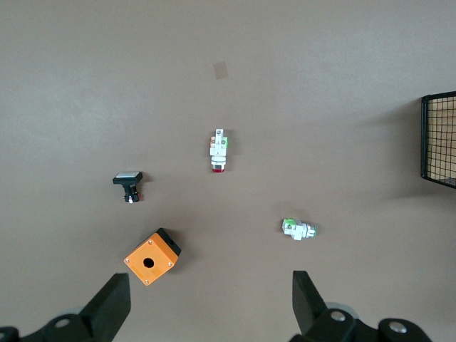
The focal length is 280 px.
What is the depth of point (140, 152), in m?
0.566
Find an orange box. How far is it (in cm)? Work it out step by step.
Pixel: (152, 256)
Edges: (135, 274), (173, 241)
Apparent size = √((173 − 135)² + (274 − 241)²) = 50 px
Physical size ≈ 9.7 cm
Distance = focal length × physical size / apparent size = 280 × 9.7 / 50 = 54.3 cm
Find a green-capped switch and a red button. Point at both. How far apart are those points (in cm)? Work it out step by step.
Green-capped switch: at (298, 229), depth ≈ 53.8 cm
Red button: at (218, 149), depth ≈ 52.1 cm
Gap across the image ≈ 21.8 cm
Depth gap = 53.8 − 52.1 = 1.7 cm
Total distance = √(gap across the image² + depth gap²) = √(21.8² + 1.7²) = 21.9 cm
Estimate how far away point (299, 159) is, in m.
0.548
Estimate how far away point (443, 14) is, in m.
0.484
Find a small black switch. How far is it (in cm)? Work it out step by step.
Pixel: (128, 186)
Edges: (127, 172), (127, 201)
Apparent size = 201 − 172 = 29 px
Physical size ≈ 6.2 cm
Distance = focal length × physical size / apparent size = 280 × 6.2 / 29 = 59.9 cm
